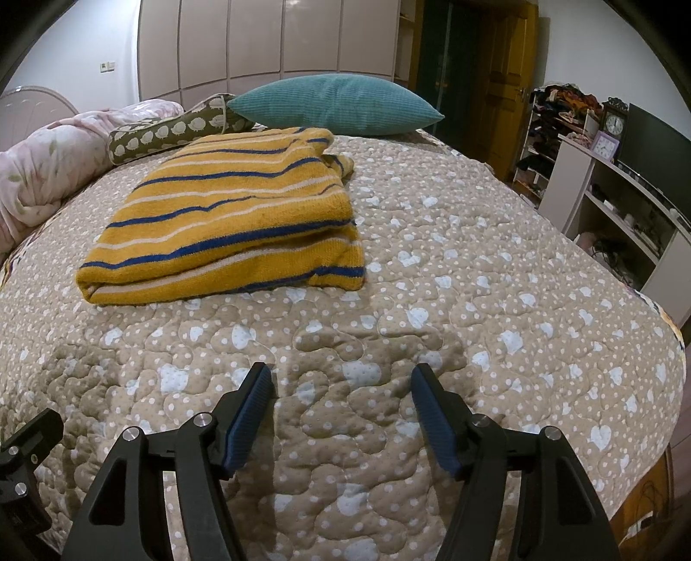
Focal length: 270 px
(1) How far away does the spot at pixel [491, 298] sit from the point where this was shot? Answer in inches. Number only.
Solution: 6.4
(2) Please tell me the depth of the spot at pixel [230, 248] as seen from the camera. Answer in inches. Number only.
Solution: 5.5
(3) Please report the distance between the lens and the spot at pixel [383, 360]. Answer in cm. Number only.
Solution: 13.0
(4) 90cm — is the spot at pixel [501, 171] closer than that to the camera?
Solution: nope
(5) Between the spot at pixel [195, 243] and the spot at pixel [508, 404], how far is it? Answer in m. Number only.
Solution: 0.196
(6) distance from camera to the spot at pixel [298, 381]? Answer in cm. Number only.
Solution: 12.1
